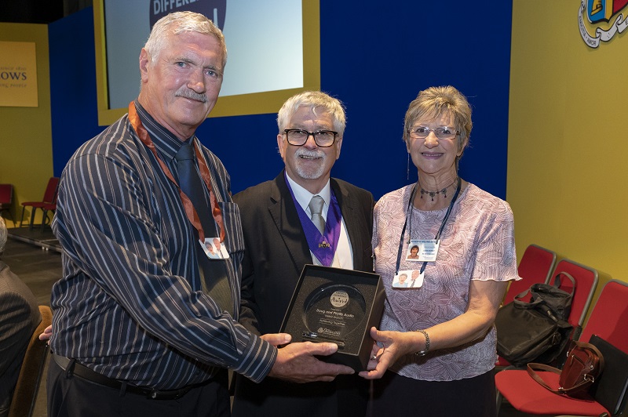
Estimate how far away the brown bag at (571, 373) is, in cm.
266.8
